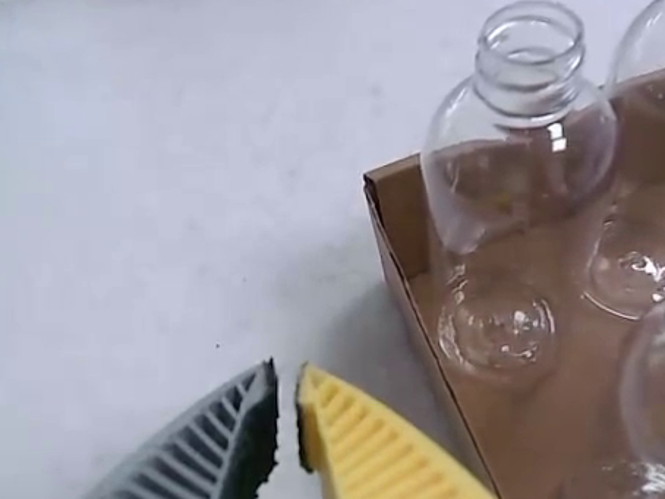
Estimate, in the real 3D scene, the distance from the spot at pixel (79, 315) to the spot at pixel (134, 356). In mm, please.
Approximately 38 mm
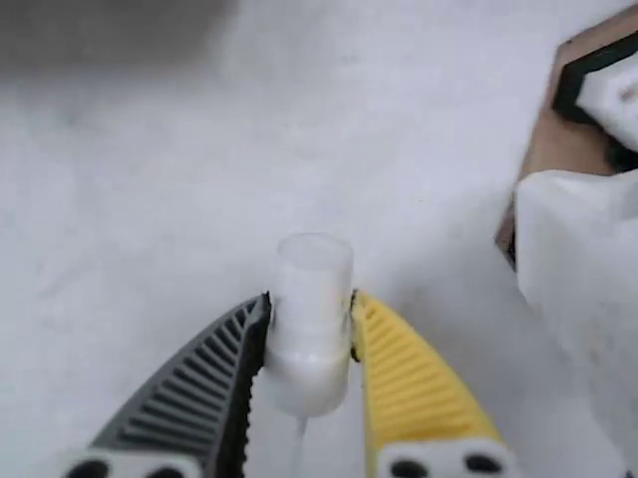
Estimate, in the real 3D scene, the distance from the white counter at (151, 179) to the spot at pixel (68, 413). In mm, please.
Approximately 123 mm
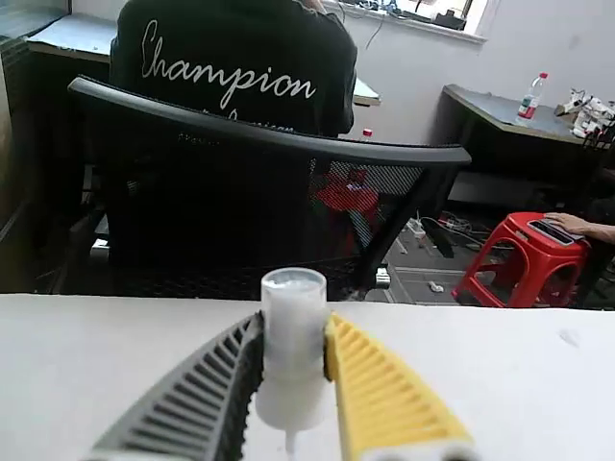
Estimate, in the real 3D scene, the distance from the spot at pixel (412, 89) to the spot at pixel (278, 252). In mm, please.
Approximately 1556 mm
